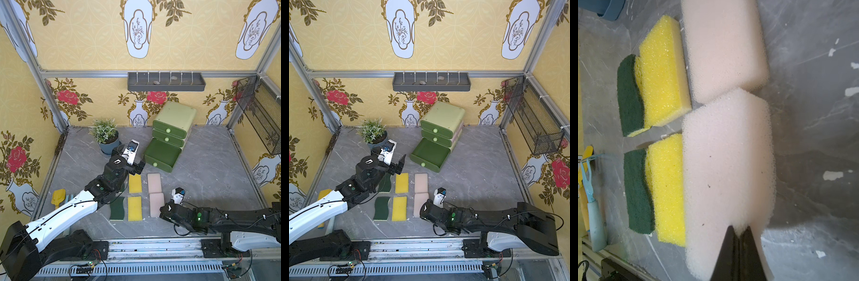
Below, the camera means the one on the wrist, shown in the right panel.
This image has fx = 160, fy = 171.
I want the one farther from the camera, the pink sponge at 727,171 or the spot at pixel 771,23.
the spot at pixel 771,23

distance from the pink sponge at 727,171 to the spot at pixel 610,103?
38.3 cm

Any idea how far the spot at pixel 770,20 is from the spot at pixel 767,89?
5.5 cm

depth of the spot at pixel 755,63
12.4 cm

what depth is the spot at pixel 767,89 at
13.8 cm

Give the 3D distance separating the spot at pixel 665,228 and the spot at pixel 771,23.
23.4 cm

I need to know which of the spot at pixel 610,103 and the spot at pixel 703,183 is farther from the camera.
the spot at pixel 610,103

Which one's nearer, the spot at pixel 770,20 or the spot at pixel 665,228?
the spot at pixel 770,20

